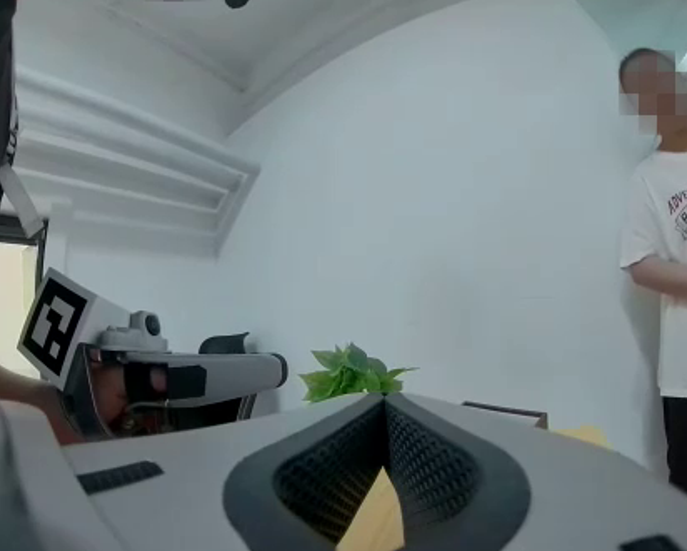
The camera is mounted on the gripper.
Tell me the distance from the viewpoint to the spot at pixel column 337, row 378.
~21.8 in
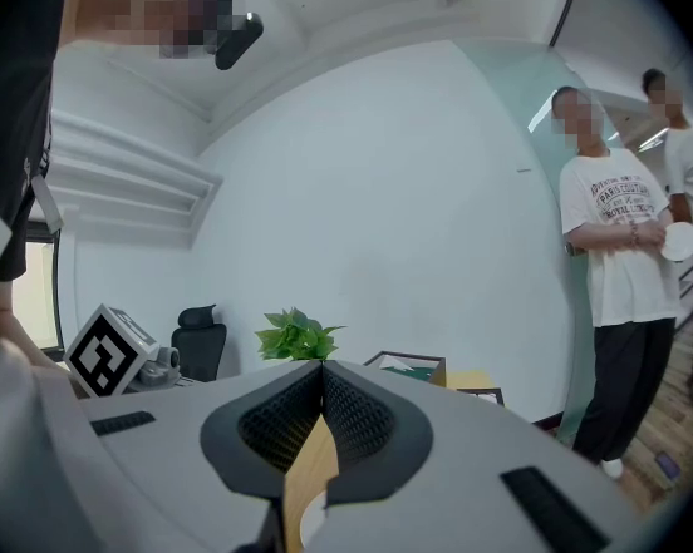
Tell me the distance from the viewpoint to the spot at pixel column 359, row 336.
~36.4 in
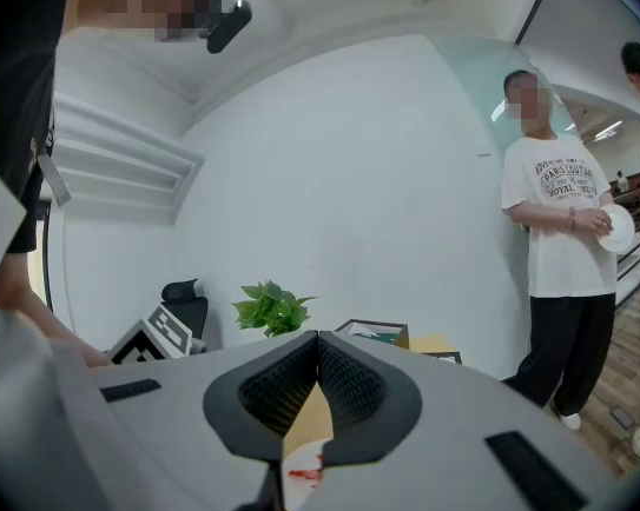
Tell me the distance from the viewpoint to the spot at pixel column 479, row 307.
~27.6 in
